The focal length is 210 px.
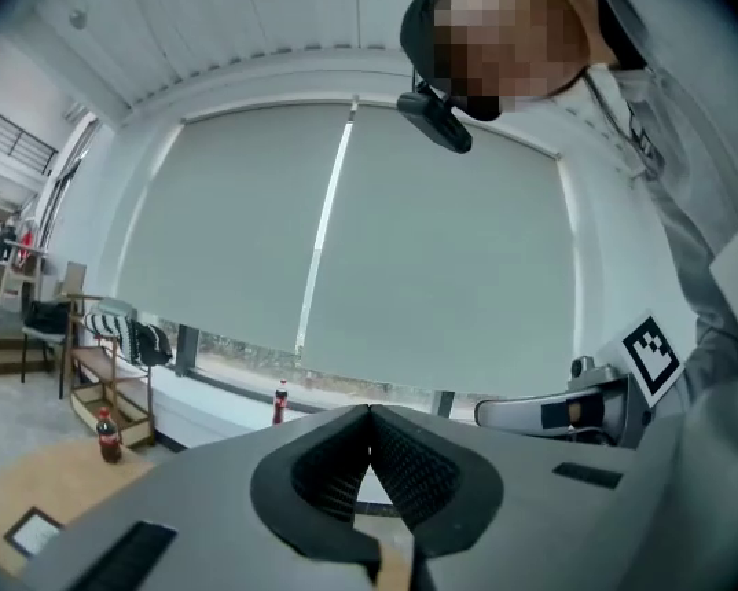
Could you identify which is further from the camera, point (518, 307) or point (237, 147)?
point (237, 147)

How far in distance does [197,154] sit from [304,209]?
4.299 ft

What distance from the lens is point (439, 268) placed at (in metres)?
1.159

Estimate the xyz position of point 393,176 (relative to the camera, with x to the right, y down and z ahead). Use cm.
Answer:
(16.2, -77.7, 125.6)

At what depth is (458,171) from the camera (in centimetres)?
128.0

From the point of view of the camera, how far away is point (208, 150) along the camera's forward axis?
1.310 meters

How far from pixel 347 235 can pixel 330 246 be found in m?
0.115

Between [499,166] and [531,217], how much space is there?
45.6cm

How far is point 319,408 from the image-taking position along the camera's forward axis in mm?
1105

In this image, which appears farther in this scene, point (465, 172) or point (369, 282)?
point (465, 172)

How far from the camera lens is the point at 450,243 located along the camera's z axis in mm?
1186

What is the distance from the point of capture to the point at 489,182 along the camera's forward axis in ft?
4.182

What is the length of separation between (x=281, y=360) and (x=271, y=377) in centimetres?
13.2

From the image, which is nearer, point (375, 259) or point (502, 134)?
point (375, 259)

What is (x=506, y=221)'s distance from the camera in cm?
122.5

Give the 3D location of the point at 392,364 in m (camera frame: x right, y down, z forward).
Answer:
(0.125, 0.368, 1.061)

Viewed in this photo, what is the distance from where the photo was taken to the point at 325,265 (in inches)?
45.30

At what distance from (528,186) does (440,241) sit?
96.9 cm

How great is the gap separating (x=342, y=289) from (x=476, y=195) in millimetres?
1083

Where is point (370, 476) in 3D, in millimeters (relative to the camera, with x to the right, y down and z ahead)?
(10, 851, 784)

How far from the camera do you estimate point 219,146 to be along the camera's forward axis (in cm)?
131.4
